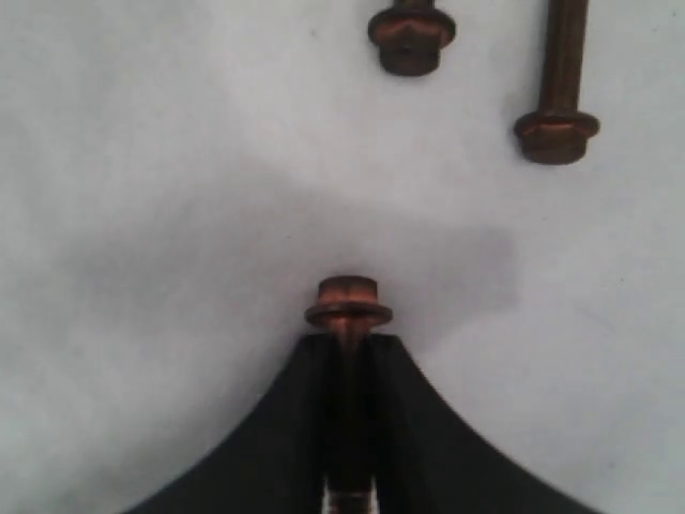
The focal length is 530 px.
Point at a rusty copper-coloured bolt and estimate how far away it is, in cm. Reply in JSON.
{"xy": [410, 32], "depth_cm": 10.8}
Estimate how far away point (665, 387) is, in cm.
15.7
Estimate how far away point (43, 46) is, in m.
0.101
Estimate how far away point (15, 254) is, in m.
0.101
